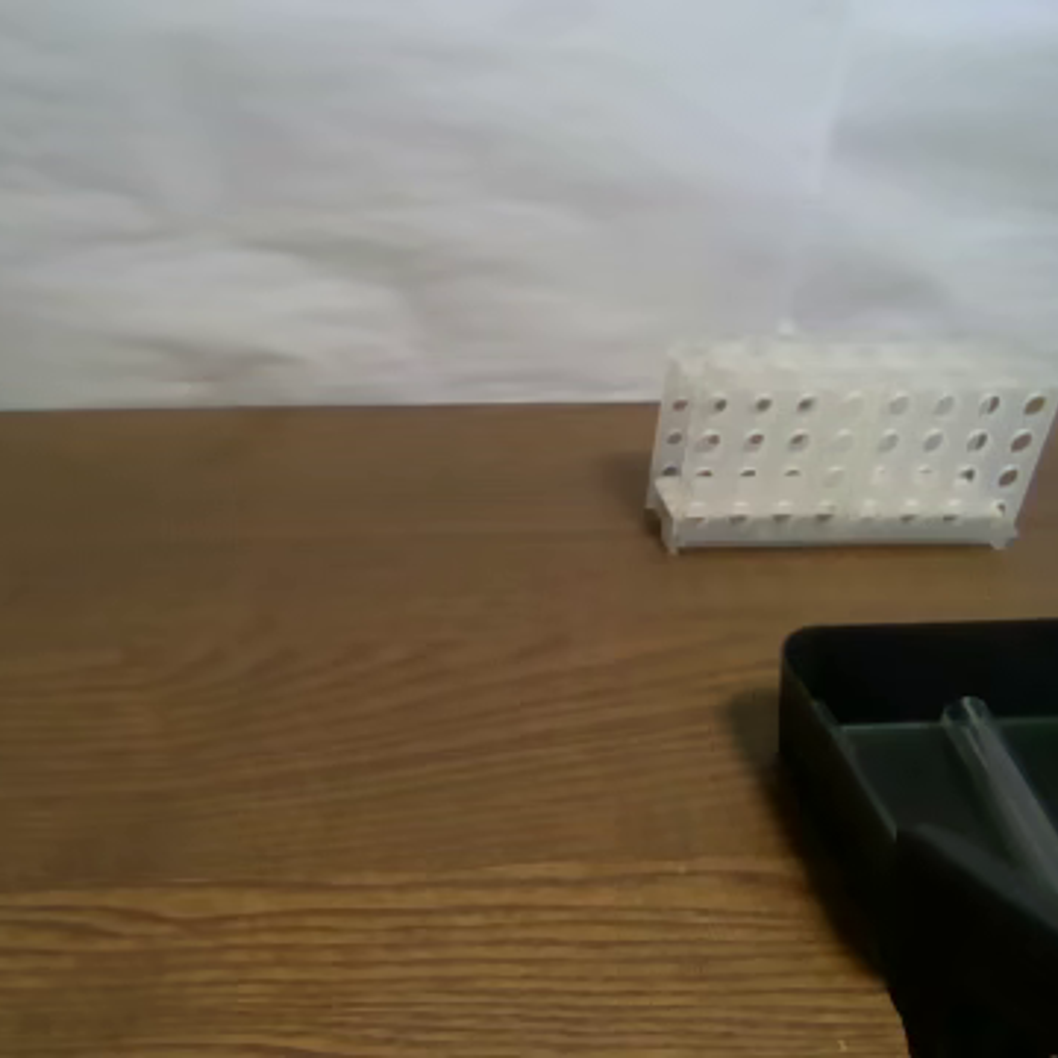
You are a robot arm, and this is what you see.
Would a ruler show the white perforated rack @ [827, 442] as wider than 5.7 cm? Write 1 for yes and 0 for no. 1
